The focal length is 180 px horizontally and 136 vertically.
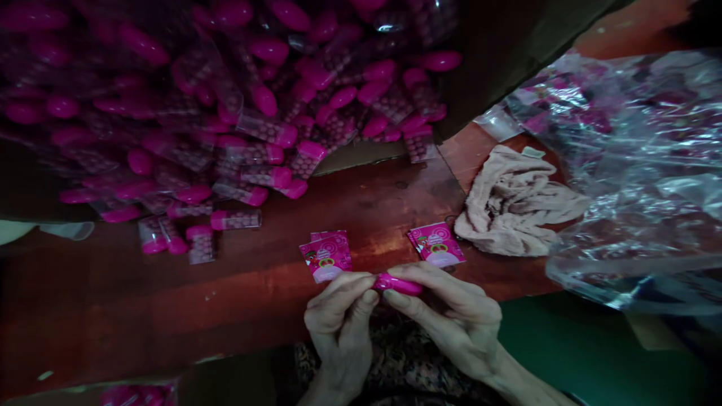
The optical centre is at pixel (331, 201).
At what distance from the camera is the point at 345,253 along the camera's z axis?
0.242 m

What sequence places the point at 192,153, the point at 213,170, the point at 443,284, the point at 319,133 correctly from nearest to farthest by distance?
the point at 443,284, the point at 192,153, the point at 213,170, the point at 319,133

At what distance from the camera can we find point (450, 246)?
0.760 feet

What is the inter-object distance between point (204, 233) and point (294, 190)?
152 mm

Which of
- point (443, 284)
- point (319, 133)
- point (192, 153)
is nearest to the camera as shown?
point (443, 284)

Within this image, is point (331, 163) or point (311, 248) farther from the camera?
point (331, 163)

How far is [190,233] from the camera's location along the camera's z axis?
10.06 inches

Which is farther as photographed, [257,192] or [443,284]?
[257,192]

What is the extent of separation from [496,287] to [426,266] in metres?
0.148

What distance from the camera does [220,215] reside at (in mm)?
253

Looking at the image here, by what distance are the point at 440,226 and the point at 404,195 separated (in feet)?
0.236

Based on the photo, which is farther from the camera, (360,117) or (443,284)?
(360,117)

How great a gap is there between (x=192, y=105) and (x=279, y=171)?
0.139 m

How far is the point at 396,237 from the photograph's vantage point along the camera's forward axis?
0.244 m

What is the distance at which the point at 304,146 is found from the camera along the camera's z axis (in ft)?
0.770

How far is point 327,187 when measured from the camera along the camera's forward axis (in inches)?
10.66

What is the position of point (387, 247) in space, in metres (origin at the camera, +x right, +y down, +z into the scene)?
(0.076, 0.083, 0.241)

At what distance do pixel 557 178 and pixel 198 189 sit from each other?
18.68 inches

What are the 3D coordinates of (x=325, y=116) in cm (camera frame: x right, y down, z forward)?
(-0.8, -15.5, 24.2)

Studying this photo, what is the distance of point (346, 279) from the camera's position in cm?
17.1

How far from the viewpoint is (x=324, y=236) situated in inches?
9.86

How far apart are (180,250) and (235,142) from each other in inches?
8.31

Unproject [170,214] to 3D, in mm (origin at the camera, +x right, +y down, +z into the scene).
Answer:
(-234, 26, 260)
